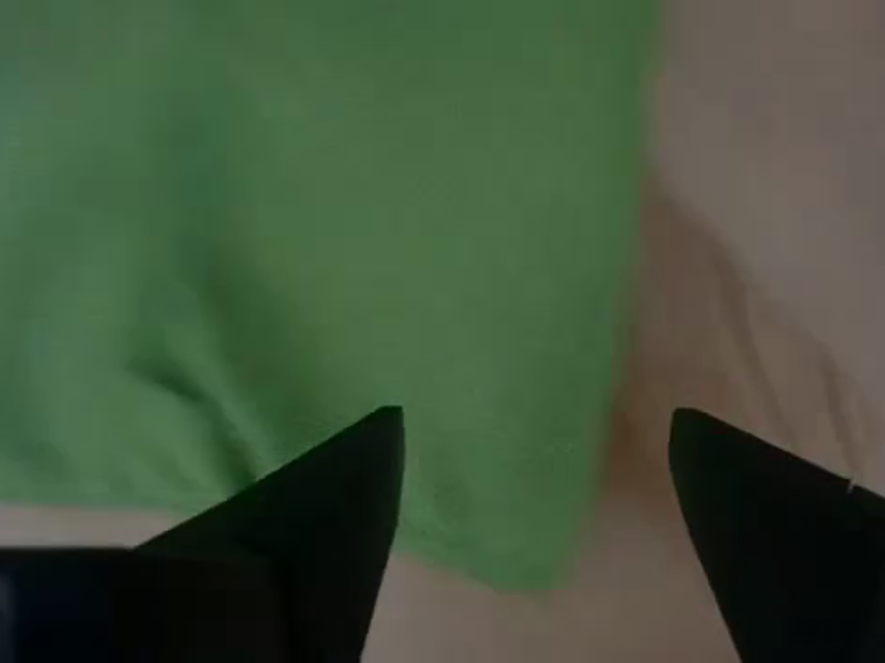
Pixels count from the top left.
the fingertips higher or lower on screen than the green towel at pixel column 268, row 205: lower
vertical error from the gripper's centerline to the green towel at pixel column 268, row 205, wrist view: 0.034m up
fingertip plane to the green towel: 0.064m
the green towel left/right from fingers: 0.071m to the left
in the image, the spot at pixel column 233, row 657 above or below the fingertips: below
